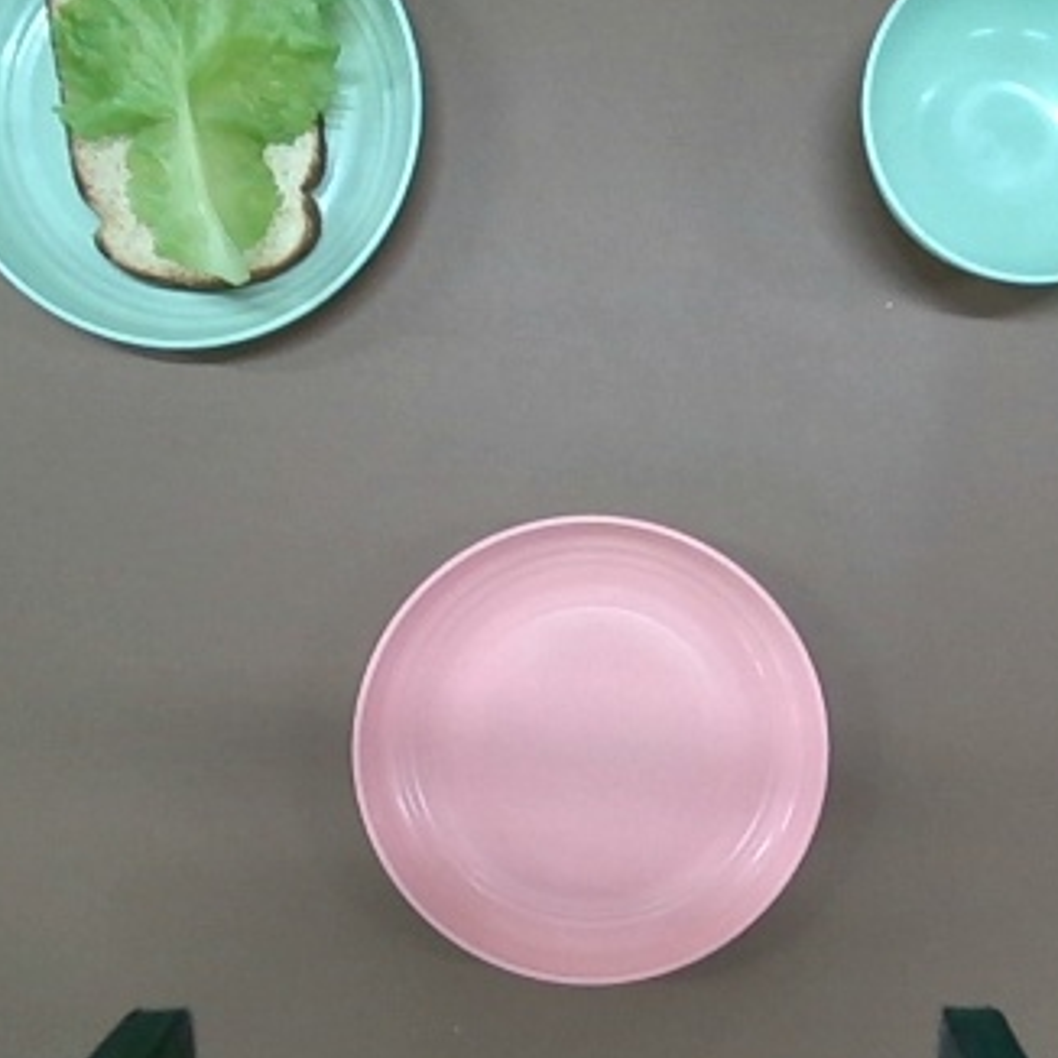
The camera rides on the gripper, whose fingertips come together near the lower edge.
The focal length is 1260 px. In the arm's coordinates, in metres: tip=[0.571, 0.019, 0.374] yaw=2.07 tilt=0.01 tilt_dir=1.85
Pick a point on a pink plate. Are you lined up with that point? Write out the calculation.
Pink plate: at (592, 718)
Going straight down, the gripper lands at: (622, 628)
Error right in the picture ≈ -0.014 m
Error up in the picture ≈ -0.040 m
Picture right, in the arm's axes = (cos(yaw), sin(yaw)) = (cos(2.07), sin(2.07)) = (-0.479, 0.878)
Picture up, in the arm's axes = (-sin(yaw), cos(yaw)) = (-0.878, -0.479)
Move = error right * picture right + error up * picture up = -0.014 * (-0.479, 0.878) + (-0.040) * (-0.878, -0.479) = (0.042, 0.007) m
New position = tip + move = (0.571, 0.019) + (0.042, 0.007) = (0.613, 0.026) m
Distance to move = sqrt(0.042^2 + 0.007^2) = 0.043 m
Lined up (within 0.02 m)? 0.043 >= 0.02, so no
